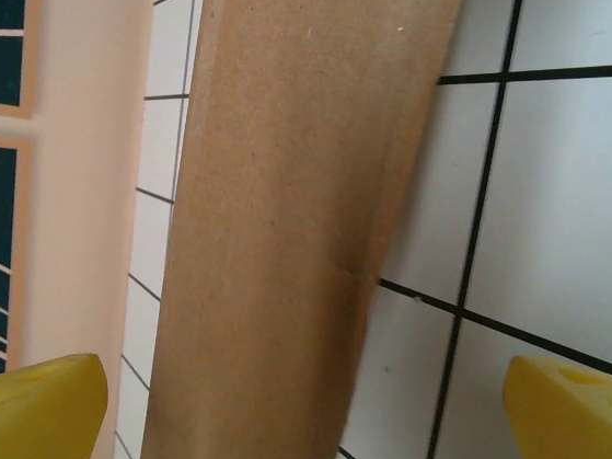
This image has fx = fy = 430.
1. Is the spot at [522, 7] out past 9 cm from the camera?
Yes.
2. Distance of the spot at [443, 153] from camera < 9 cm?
No.
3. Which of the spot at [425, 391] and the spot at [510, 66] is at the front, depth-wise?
The spot at [510, 66] is closer to the camera.
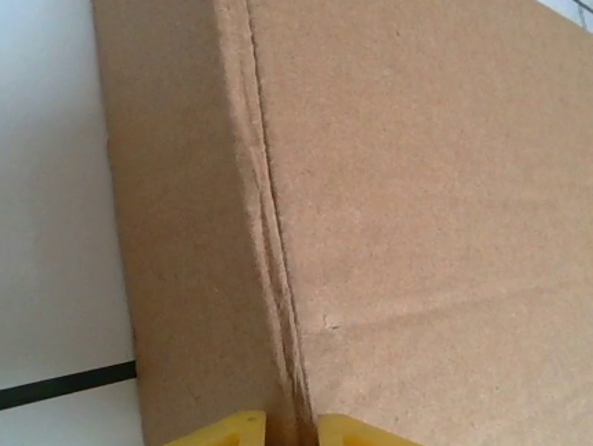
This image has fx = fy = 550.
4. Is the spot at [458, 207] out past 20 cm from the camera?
No.
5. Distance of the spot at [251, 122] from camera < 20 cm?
Yes.
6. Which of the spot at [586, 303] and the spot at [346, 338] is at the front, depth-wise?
The spot at [346, 338] is closer to the camera.
